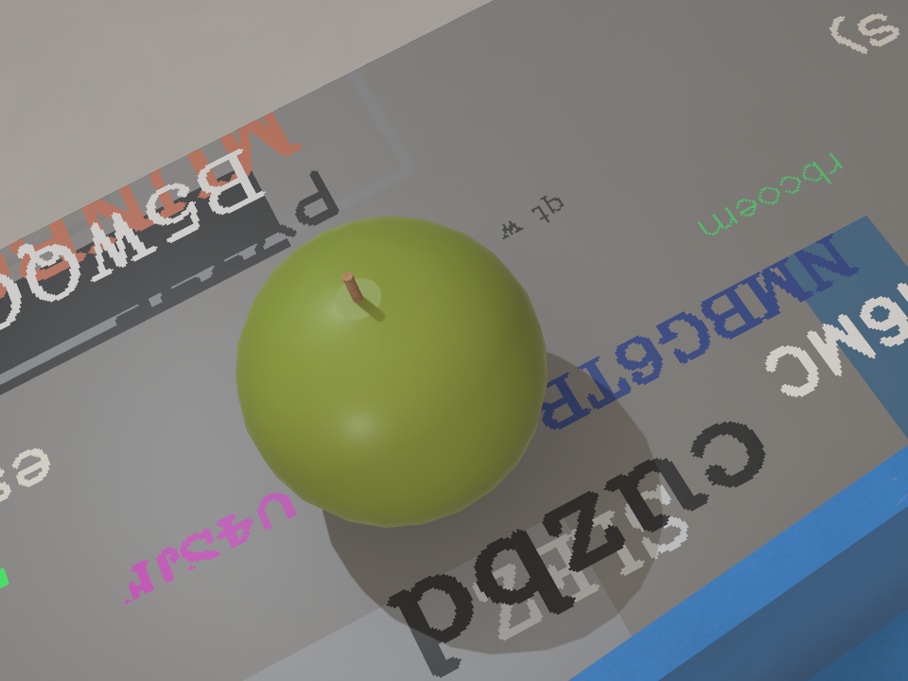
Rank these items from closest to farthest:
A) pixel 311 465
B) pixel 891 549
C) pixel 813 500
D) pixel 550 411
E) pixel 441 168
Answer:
pixel 891 549, pixel 311 465, pixel 813 500, pixel 550 411, pixel 441 168

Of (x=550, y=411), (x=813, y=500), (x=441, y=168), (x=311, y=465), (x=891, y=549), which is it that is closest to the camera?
(x=891, y=549)

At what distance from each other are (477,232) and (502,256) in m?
0.012

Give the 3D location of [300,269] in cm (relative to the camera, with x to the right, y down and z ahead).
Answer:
(-3.8, -1.7, 38.0)

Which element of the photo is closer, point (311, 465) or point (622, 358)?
point (311, 465)

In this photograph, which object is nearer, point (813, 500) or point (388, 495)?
point (388, 495)

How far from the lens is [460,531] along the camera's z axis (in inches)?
16.28

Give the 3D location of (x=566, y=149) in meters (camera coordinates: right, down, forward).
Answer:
(0.034, -0.057, 0.468)

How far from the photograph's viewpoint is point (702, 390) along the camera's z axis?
1.379ft

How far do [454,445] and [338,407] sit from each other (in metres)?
0.029

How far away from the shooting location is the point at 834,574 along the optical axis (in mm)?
322

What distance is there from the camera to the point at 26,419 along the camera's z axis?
457 mm

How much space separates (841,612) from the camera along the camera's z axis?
34.6 cm

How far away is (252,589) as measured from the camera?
0.417 m

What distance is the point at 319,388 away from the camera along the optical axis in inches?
14.32

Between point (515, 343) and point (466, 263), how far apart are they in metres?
0.023

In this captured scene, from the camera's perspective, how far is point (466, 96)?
485 millimetres

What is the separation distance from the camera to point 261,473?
43.3 cm

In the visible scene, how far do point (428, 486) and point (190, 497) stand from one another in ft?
0.303

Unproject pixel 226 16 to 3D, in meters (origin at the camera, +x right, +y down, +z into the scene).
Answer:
(-0.229, -0.326, 1.562)

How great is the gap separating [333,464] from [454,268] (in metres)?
0.055

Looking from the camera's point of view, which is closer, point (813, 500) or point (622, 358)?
point (813, 500)

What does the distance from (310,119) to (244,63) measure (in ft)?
3.497
